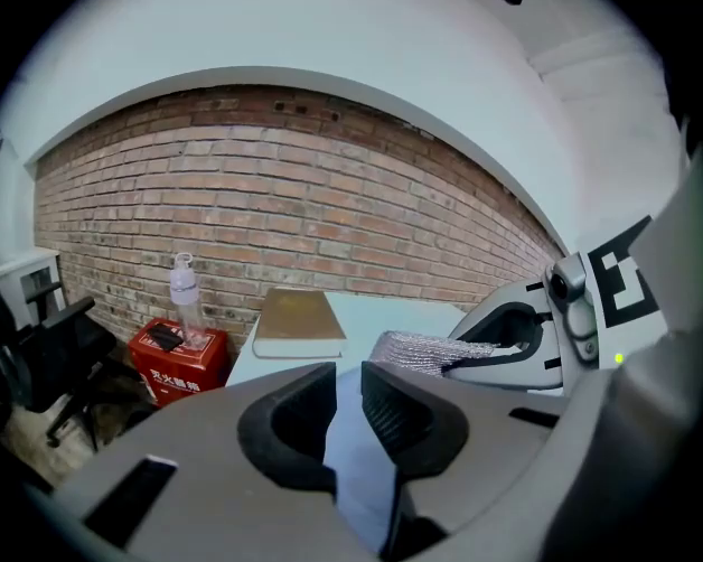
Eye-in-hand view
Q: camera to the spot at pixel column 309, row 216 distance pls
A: The depth at the spot at pixel column 309, row 216 is 55.5 cm.
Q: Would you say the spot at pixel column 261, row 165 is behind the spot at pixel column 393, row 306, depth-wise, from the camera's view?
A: No.
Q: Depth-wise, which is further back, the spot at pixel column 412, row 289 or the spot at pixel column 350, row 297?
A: Depth comparison of the spot at pixel column 412, row 289 and the spot at pixel column 350, row 297: the farther is the spot at pixel column 412, row 289.
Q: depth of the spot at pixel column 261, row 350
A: The camera sees the spot at pixel column 261, row 350 at a depth of 26.3 cm.
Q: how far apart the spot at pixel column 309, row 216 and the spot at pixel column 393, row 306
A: The distance separating the spot at pixel column 309, row 216 and the spot at pixel column 393, row 306 is roughly 45.8 cm.
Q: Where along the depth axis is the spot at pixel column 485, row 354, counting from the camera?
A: The distance from the camera to the spot at pixel column 485, row 354 comes out to 12.9 cm.
